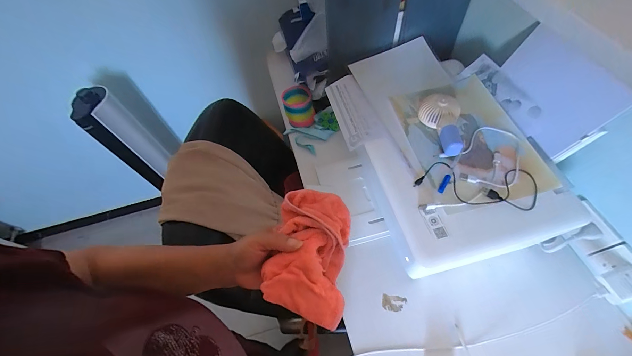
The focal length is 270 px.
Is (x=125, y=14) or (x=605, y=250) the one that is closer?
(x=605, y=250)

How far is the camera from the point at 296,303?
310 mm

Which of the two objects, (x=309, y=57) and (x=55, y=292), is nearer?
(x=55, y=292)

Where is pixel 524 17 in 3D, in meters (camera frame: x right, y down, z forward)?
(0.534, -0.410, 0.704)

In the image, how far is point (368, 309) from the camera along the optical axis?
0.546 metres

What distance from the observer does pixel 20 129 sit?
1154 millimetres

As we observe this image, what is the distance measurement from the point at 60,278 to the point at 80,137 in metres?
1.297

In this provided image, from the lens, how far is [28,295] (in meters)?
0.214

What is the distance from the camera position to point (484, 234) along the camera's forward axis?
44.6 cm

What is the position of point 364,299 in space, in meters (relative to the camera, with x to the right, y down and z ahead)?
(0.097, 0.246, 0.555)

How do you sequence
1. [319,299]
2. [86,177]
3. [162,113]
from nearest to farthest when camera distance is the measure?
[319,299] < [162,113] < [86,177]

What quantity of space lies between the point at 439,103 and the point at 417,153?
112 mm

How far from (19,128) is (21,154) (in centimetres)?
15.4

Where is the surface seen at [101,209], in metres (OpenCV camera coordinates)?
(-1.168, 0.169, 1.496)

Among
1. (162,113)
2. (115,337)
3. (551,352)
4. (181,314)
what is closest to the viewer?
(115,337)

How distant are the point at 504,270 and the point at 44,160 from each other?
183.9cm

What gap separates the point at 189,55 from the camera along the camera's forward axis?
0.888m

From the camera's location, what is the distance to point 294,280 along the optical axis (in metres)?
0.307

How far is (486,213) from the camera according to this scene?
18.16 inches

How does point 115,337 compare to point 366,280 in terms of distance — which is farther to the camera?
point 366,280

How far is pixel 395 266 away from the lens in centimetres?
58.7

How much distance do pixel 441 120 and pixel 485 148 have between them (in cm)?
10.0

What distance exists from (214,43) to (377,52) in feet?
1.546
